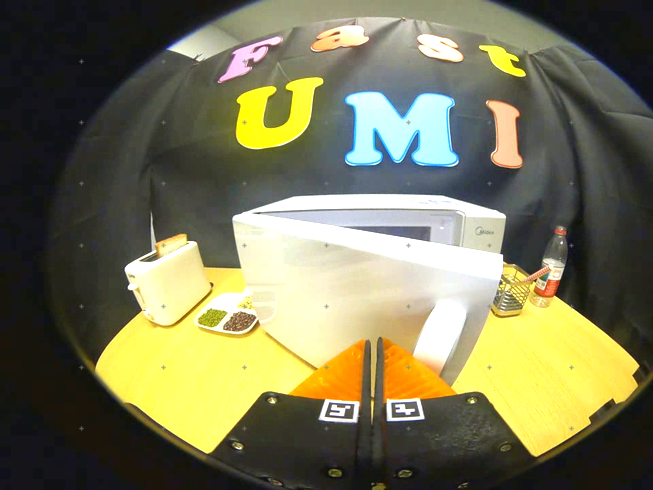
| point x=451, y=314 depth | 0.11 metres |
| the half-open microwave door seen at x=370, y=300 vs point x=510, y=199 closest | The half-open microwave door seen at x=370, y=300 |
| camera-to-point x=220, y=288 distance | 0.59 metres |
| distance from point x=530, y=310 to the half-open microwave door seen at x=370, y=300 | 0.46 metres |
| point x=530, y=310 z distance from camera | 0.32 metres |
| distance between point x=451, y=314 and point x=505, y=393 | 0.25 metres |
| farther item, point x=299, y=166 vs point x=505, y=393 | Point x=299, y=166 |
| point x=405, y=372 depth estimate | 0.09 metres |
